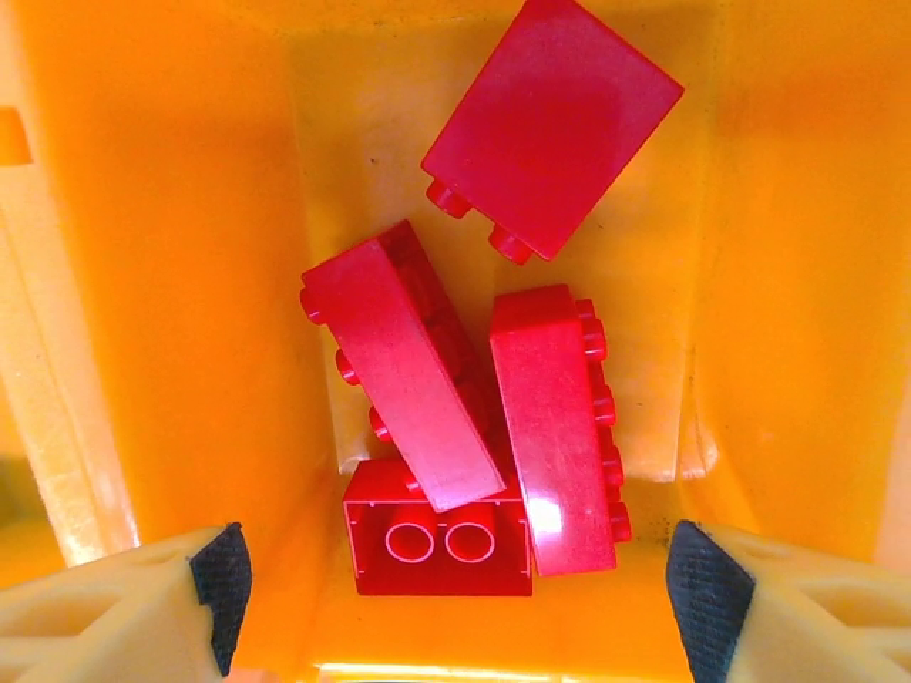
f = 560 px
Q: in the gripper's frame, how should the end effector translate to align with the long red brick seen at <406, 379>? I need it in m. left: 0.011; up: 0.012
What's the planar correction from the current tool axis to the uppermost red brick seen at <554, 121>? I need it in m. right: 0.018; up: 0.064
What advance is still needed to bring the fingertips level with the uppermost red brick seen at <554, 121>? I need it in m. 0.041
How far in front of the end effector tip, along its axis, is the long red brick seen at <406, 379>? I need it in m. 0.038
What's the spacing between the jaw tips and the bottom red brick seen at <427, 548>? I need it in m. 0.058
